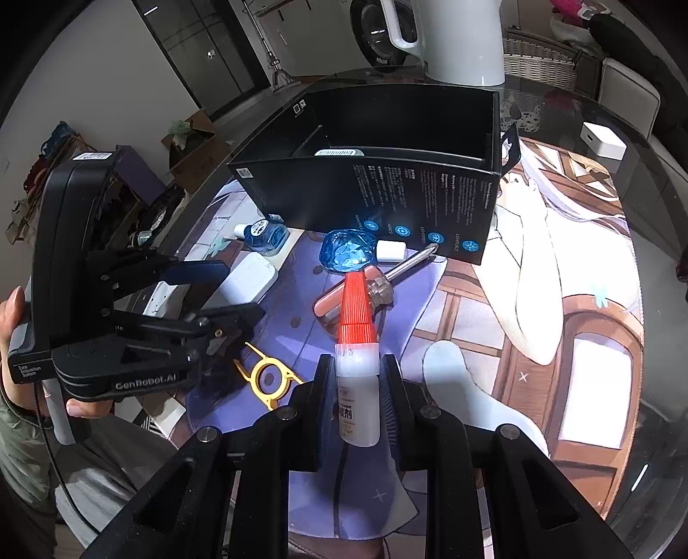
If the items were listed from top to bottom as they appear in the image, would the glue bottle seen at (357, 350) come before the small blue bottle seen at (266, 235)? no
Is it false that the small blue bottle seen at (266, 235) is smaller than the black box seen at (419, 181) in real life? no
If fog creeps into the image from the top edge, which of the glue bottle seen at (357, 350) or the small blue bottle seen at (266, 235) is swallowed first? the small blue bottle
